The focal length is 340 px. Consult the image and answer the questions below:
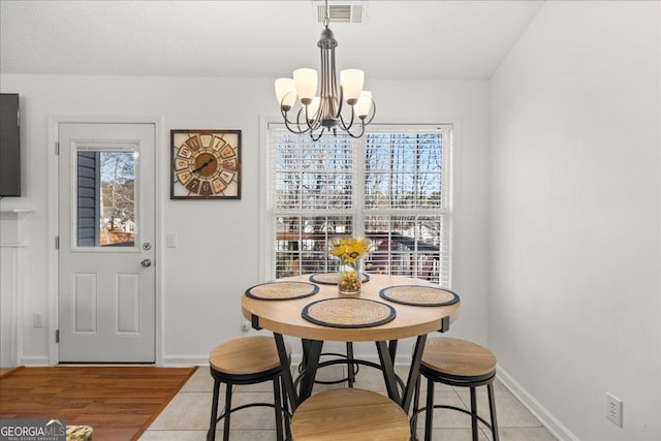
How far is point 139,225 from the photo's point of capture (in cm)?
292

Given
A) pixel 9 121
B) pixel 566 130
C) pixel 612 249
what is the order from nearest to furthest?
1. pixel 612 249
2. pixel 566 130
3. pixel 9 121

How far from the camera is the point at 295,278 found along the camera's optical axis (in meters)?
2.31

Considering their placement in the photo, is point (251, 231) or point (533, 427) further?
point (251, 231)

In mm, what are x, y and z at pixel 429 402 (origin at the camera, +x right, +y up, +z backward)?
(492, -907, -1709)

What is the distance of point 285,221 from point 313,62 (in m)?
1.32

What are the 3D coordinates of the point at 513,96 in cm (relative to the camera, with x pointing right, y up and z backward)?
(135, 91, -252)

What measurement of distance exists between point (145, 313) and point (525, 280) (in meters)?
3.00

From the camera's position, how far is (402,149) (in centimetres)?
300

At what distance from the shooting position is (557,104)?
2012mm

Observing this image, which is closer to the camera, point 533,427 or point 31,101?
point 533,427

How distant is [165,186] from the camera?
2898 mm

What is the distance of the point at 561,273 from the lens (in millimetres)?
1972

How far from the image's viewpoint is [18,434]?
126 centimetres

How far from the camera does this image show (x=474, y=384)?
157 cm

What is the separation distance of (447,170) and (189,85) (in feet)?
7.67

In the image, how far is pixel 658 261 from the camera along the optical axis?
1.37 metres

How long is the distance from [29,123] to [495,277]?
4.08 metres

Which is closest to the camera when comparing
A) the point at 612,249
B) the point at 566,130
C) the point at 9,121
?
the point at 612,249

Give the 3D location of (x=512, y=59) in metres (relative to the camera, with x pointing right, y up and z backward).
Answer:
(1.34, 1.18, -2.52)

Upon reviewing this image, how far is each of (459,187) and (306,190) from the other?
1315 millimetres

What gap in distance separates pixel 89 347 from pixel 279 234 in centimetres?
188
